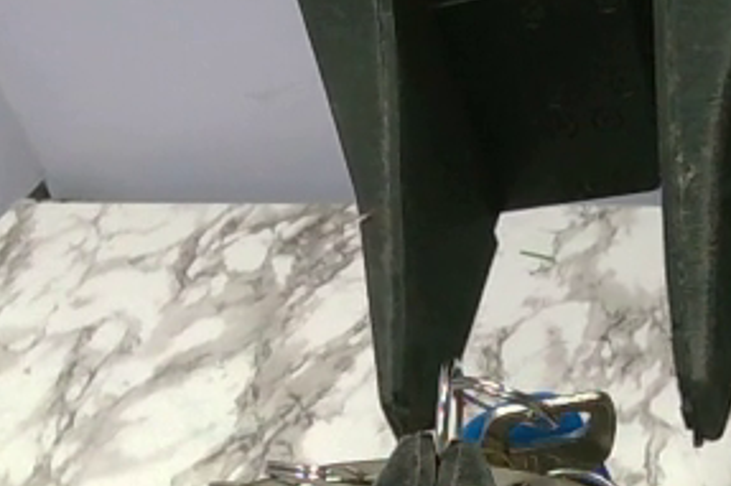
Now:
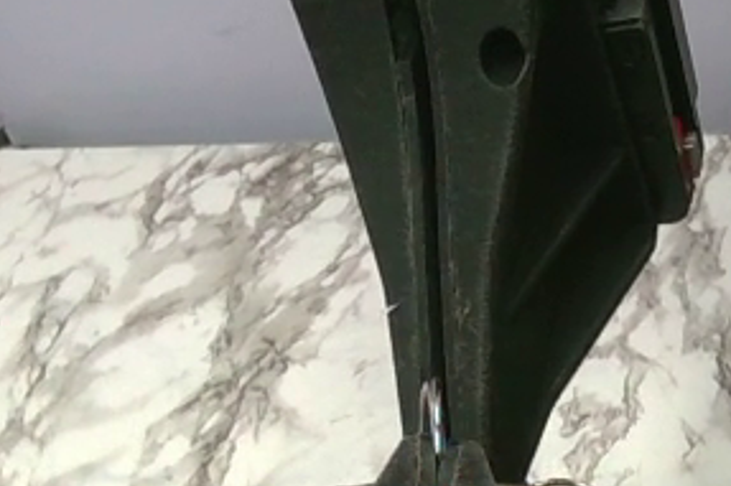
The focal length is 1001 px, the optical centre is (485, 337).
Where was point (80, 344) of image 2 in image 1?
[109, 394]
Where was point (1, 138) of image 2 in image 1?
[41, 192]
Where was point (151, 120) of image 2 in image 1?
[188, 179]
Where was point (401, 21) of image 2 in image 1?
moved
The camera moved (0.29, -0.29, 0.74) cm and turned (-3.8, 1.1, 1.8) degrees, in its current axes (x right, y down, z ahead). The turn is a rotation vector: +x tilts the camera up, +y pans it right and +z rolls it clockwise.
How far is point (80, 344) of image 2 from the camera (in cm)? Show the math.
In image 1: (109, 394)
Lens distortion: small
Without the rotation = (109, 394) rotated by (3.8, -1.1, -1.8) degrees = (89, 340)
Parallax in x = 89 - 80 = 9 px, too small to triangulate
Estimated depth ≈ 65.4 cm
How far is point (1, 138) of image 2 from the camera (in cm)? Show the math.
In image 1: (41, 192)
Lens distortion: small
Without the rotation = (41, 192) rotated by (3.8, -1.1, -1.8) degrees = (7, 137)
Parallax in x = 7 - 1 = 6 px, too small to triangulate
Estimated depth ≈ 93.0 cm
